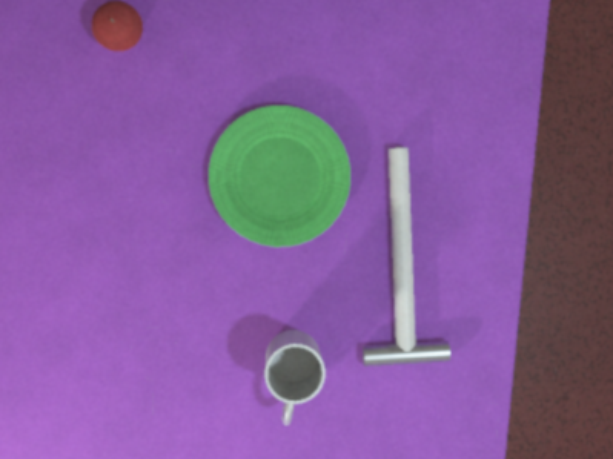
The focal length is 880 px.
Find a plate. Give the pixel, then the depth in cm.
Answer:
[280,175], 112.4 cm

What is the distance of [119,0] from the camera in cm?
108.0

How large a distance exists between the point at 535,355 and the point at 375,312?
39.94 inches

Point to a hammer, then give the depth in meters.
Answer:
[403, 281], 1.113 meters

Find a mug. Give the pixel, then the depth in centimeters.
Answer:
(294, 369), 113.3 centimeters

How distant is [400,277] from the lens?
3.654ft

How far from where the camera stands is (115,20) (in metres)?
1.059

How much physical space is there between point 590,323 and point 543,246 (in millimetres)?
215

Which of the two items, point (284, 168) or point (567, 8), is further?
point (567, 8)

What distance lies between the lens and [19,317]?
1122 millimetres

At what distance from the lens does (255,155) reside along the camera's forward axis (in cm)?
112.2

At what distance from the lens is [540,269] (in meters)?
2.024

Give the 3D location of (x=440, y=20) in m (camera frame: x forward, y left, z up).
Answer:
(1.129, -0.173, 0.271)

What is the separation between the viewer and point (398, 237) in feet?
3.648

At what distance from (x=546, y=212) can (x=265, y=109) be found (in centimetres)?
110.5

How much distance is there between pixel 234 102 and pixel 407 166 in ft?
0.769

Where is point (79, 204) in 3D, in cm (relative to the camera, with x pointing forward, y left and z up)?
(112.0, 28.2, 3.1)

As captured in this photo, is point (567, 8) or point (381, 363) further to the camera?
point (567, 8)

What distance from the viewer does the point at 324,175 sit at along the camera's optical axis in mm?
1123
